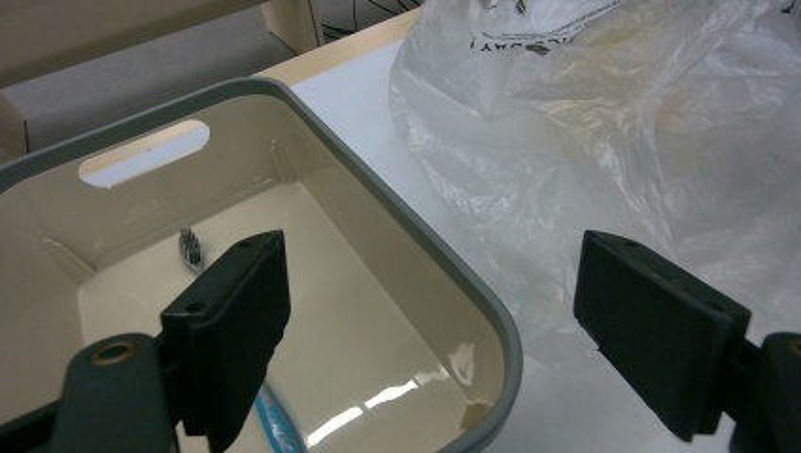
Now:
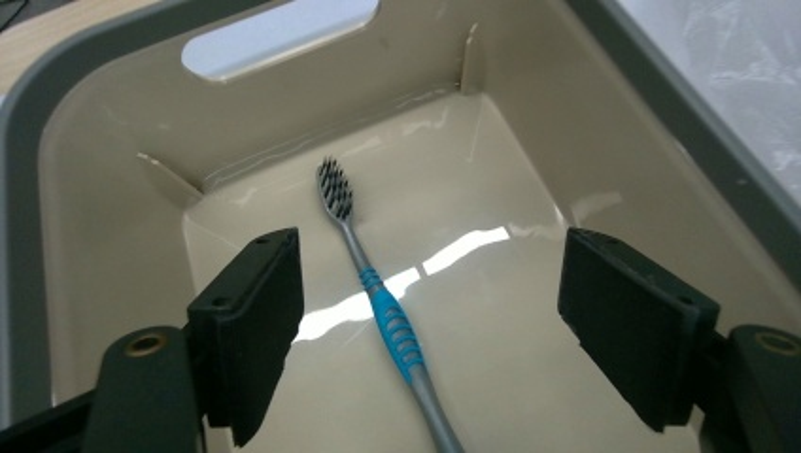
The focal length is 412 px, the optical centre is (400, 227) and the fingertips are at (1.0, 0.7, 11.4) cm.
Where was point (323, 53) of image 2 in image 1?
[177, 165]
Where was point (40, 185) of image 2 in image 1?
out of view
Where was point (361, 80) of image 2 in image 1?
[209, 181]
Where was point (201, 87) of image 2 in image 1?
[93, 192]
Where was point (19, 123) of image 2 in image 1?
out of view
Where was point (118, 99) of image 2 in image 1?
[33, 202]
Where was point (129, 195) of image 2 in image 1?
[34, 267]
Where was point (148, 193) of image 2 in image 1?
[50, 269]
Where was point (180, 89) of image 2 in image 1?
[78, 194]
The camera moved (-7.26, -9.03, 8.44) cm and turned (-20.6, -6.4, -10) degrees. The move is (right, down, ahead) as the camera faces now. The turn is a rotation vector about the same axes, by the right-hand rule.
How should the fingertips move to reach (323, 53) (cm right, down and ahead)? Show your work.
In image 1: (177, 165)
Lens distortion: small
Without the rotation = (177, 165) rotated by (20.6, 6.4, 10) degrees = (235, -34)
Disparity in x = 235 - 323 = -88 px
Pixels from centre = 235 - 400 = -165 px
Depth = (focal length × move right - pixels from centre × move ahead) / disparity = (412 × (-7.26) - (-165) × 8.44) / (-88) = (-2991.12 - (-1392.6)) / (-88) = -1598.52 / (-88) = 18.2 cm
Right of the camera = (x - centre x) × depth / focal length = (323 - 400) × 18.2 / 412 = -3.4 cm
Down from the camera = (y - centre y) × depth / focal length = (53 - 227) × 18.2 / 412 = -7.7 cm
From the fingertips = (right, down, depth) - fingertips = (-3.4, -7.7, 18.2) - (1.0, 0.7, 11.4) = (-4.4, -8.4, 6.8) cm
Between the fingers? no
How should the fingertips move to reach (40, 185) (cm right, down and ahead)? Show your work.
In image 1: out of view, so can't triangulate
Estimated depth ≈ 13.1 cm
Right of the camera ≈ -11.6 cm
Down from the camera ≈ -1.3 cm
From the fingertips = (right, down, depth) - fingertips = (-11.6, -1.3, 13.1) - (1.0, 0.7, 11.4) = (-12.6, -2.0, 1.7) cm
Between the fingers? no
